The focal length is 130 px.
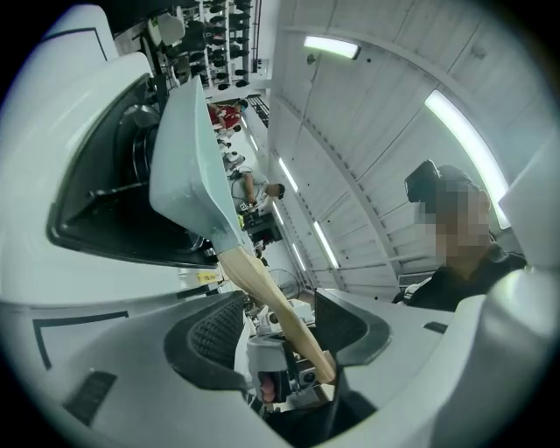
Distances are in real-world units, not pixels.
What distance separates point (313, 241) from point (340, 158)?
2.31 meters

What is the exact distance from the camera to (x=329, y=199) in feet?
9.37

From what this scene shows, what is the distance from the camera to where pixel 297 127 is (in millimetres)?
2796

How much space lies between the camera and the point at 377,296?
7.197 ft

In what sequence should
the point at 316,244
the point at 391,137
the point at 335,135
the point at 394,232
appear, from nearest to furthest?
the point at 391,137
the point at 394,232
the point at 335,135
the point at 316,244

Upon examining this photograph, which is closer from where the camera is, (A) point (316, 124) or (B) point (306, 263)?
(A) point (316, 124)

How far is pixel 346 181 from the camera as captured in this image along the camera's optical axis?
2035mm

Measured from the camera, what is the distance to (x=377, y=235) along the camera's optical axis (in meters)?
1.78

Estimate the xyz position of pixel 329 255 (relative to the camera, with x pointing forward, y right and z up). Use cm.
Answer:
(289.9, 113.9, -71.5)

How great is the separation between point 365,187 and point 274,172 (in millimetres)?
2853

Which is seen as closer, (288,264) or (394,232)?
(394,232)

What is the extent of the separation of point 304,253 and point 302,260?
228 mm

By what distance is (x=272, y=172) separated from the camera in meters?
4.03

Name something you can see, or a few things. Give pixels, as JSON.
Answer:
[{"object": "shelves", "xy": [214, 34]}, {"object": "pan", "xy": [188, 157]}]

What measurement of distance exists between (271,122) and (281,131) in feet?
1.36

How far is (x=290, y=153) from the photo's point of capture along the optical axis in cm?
359.9

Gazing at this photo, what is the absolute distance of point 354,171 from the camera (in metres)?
1.99

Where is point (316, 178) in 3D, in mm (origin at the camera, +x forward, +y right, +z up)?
(2998, 867, 1124)
